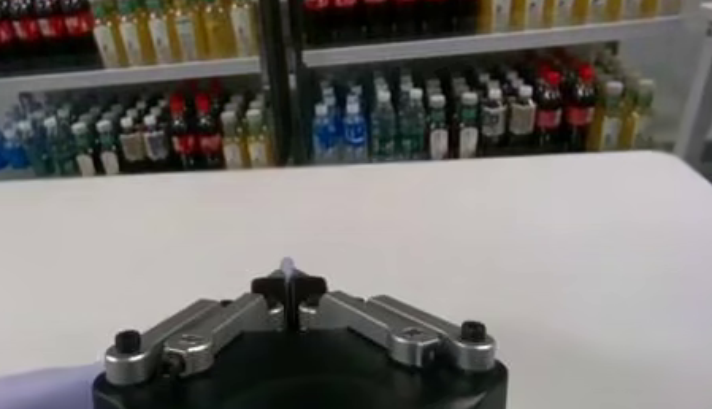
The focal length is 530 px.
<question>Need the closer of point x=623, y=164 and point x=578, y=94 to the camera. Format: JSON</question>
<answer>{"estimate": "point x=623, y=164"}</answer>
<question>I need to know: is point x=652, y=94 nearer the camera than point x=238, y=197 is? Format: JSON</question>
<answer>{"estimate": false}</answer>
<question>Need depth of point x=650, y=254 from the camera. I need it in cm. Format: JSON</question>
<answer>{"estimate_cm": 42.5}</answer>
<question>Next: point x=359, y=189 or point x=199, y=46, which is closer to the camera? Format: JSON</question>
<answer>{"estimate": "point x=359, y=189"}</answer>
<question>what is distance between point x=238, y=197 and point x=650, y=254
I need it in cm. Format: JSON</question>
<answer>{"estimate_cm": 36.7}</answer>
